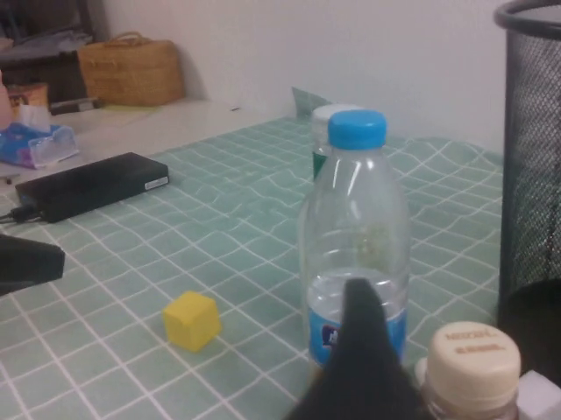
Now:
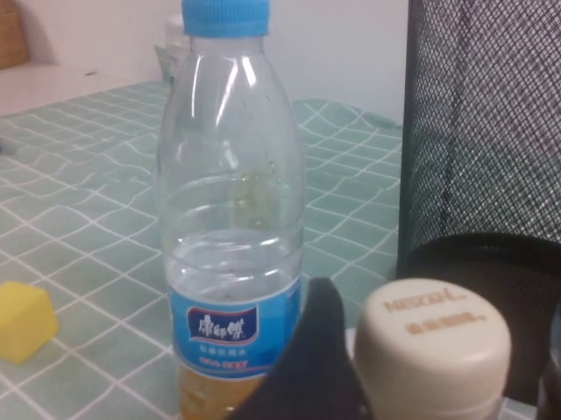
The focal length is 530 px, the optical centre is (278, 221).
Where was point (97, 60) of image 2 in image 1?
[243, 99]
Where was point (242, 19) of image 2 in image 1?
[370, 137]
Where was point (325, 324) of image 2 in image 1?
on the gripper
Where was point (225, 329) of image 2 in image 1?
hidden
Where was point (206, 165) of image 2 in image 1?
[340, 228]
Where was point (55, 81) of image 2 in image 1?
[208, 118]
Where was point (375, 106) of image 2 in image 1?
[495, 147]
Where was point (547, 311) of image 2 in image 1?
out of view
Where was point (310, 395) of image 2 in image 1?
on the gripper
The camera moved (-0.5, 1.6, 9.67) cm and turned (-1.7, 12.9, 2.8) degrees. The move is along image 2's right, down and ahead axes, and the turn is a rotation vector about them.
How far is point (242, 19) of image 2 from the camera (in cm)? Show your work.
Same point in image 1: (370, 137)
Lens distortion: small
With the camera's turn undone = (370, 137) rotated by (1.7, -12.9, -2.8) degrees = (245, 120)
Parallax in y = 120 - 19 = 101 px
Pixels from centre = 120 - 221 = -101 px
Depth = (focal length · move down - pixels from centre · move ahead) / parallax = (530 · 1.6 - (-101) · 9.67) / 101 = (848 - (-976.67)) / 101 = 1824.67 / 101 = 18.1 cm
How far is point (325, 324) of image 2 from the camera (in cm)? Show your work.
Same point in image 1: it moves with the camera, so can't triangulate
Depth ≈ 9.6 cm
